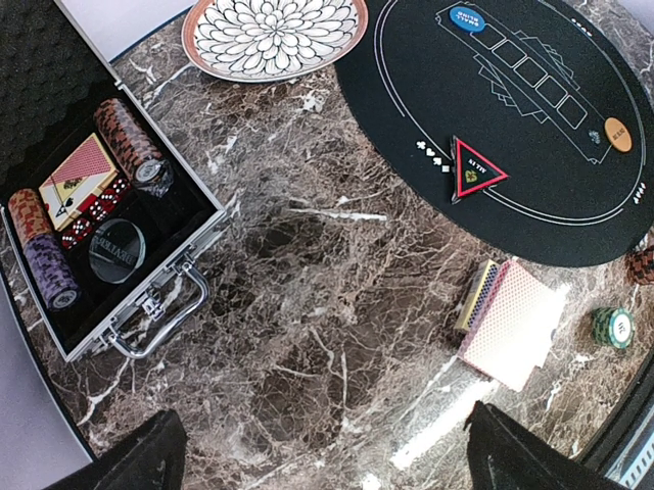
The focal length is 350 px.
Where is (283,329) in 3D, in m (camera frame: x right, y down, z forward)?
(-0.029, 0.069, 0.285)

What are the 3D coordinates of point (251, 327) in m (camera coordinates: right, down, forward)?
(-0.056, 0.068, 0.286)

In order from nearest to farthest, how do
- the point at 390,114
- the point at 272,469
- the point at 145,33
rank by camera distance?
the point at 272,469 → the point at 390,114 → the point at 145,33

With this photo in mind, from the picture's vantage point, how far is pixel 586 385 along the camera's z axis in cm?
26.0

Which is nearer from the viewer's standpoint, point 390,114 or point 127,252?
point 127,252

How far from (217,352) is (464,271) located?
0.742ft

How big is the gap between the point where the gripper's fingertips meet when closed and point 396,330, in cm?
20.1

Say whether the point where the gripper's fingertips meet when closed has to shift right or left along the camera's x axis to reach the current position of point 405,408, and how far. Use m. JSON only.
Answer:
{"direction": "right", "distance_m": 0.070}

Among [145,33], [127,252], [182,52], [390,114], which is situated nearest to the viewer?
[127,252]

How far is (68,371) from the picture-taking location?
277 millimetres

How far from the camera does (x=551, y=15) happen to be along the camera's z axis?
0.371 meters

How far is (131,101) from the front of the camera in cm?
30.8

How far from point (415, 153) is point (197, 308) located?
24.4 centimetres

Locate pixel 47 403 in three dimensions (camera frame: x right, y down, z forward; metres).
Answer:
(-0.322, 0.187, 0.300)

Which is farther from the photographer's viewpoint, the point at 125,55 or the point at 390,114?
the point at 125,55

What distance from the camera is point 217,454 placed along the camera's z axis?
0.853ft

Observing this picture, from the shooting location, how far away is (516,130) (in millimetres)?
321

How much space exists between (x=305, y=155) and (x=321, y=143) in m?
0.020

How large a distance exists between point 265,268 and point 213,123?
161 millimetres

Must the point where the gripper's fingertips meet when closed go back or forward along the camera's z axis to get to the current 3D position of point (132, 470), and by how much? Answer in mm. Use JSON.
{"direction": "back", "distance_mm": 31}

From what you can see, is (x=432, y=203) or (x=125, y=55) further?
(x=125, y=55)

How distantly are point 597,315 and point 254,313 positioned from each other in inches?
13.21

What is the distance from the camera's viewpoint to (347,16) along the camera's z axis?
337 mm

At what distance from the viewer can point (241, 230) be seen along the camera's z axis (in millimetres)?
305

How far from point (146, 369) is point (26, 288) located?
18.5 centimetres

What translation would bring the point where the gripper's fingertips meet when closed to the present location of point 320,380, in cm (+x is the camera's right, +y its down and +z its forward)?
(-0.1, 5.6, 18.2)

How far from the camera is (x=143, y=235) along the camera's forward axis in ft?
0.977
